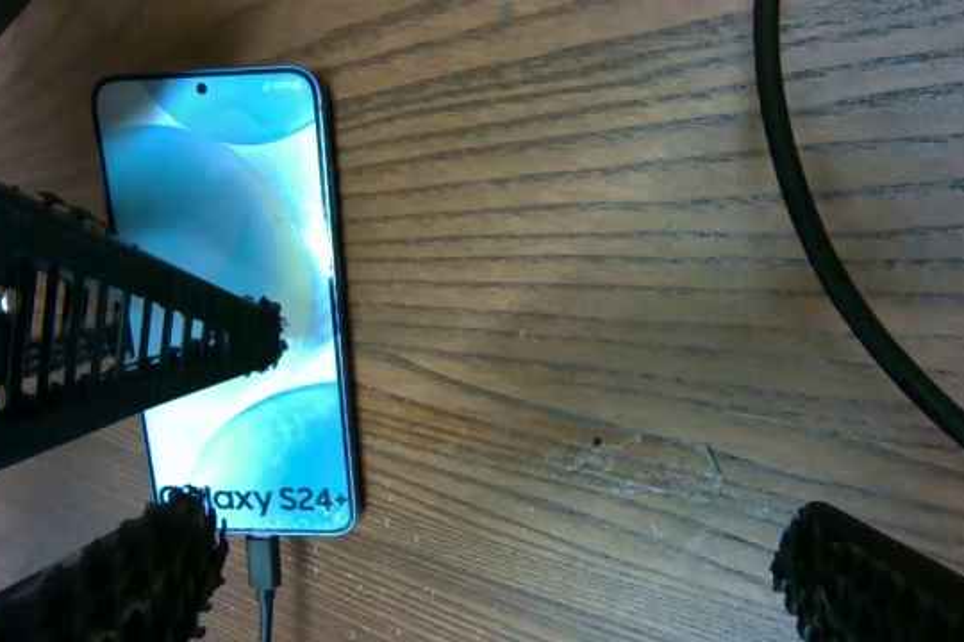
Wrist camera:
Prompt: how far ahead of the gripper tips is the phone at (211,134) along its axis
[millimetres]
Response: About 117 mm.

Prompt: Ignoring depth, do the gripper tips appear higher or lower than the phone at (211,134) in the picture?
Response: In the picture, the gripper tips appear lower than the phone at (211,134).

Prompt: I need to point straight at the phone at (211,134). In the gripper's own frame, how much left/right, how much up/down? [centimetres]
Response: Shift 9.6 cm to the left and 4.8 cm up.

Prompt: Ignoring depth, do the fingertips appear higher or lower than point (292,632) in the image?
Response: In the image, the fingertips appear higher than point (292,632).

